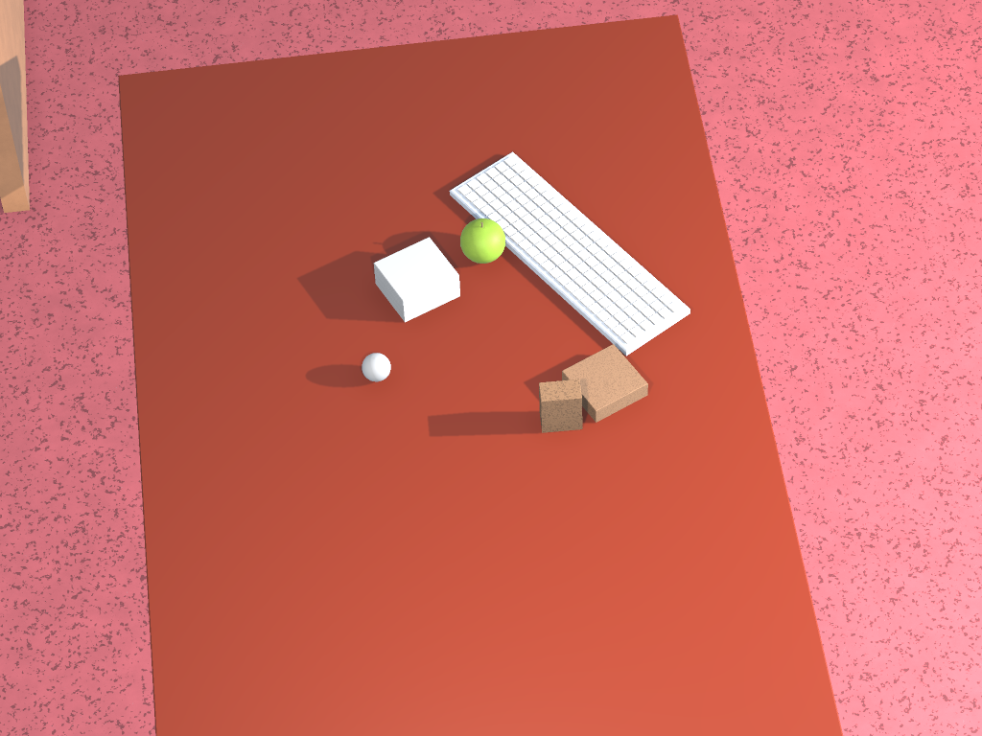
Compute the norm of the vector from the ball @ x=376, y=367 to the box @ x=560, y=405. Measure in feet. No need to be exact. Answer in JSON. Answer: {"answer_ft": 1}
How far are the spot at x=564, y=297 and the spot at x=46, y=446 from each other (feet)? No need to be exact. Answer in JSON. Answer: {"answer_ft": 5}
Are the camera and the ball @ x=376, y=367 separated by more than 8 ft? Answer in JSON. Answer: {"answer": true}
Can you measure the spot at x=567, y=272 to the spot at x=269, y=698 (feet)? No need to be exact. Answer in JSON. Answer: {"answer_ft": 3}
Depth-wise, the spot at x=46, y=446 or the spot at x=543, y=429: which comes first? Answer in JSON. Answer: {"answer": "spot at x=543, y=429"}
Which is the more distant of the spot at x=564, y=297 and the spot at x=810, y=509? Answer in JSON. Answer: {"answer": "spot at x=810, y=509"}
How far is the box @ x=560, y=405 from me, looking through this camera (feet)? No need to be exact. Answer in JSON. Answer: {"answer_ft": 14}
